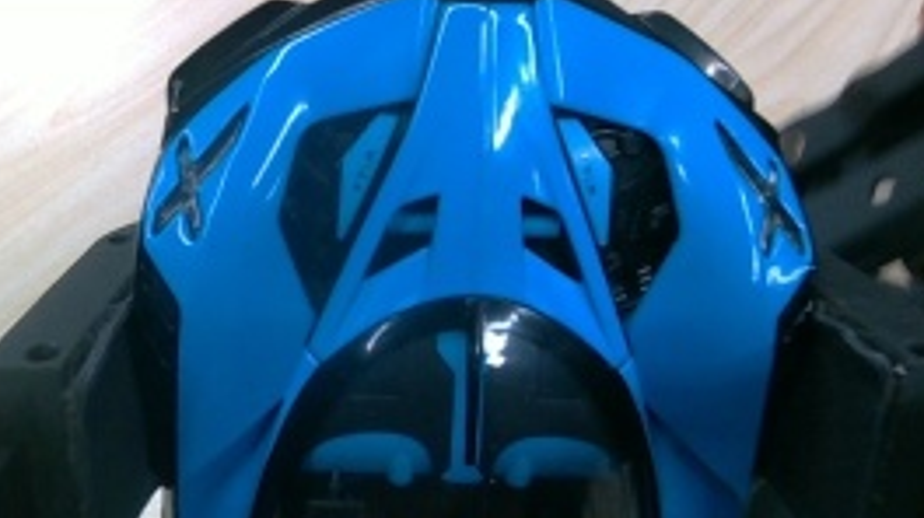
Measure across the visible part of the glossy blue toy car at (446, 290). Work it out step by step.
Physical size: about 6.2 cm
Endpoints: (138, 290), (799, 290)
Size in the image = 799 - 138 = 661 px
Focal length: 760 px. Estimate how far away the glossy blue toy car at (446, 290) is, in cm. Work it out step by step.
Depth = focal length * physical size / size in the image = 760 * 6.2 / 661 = 7.1 cm
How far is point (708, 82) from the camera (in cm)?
6.9
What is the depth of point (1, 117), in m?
0.253
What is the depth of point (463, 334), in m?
0.067
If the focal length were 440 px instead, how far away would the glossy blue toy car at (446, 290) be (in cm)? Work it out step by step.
Depth = focal length * physical size / size in the image = 440 * 6.2 / 661 = 4.1 cm
